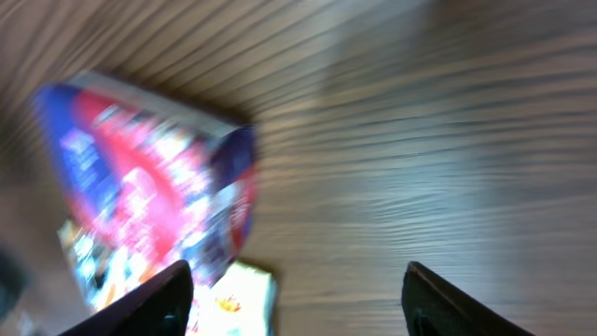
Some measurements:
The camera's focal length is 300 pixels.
1. Is the package near (154, 161) positioned less than 5 in from the arm's fingertips?
yes
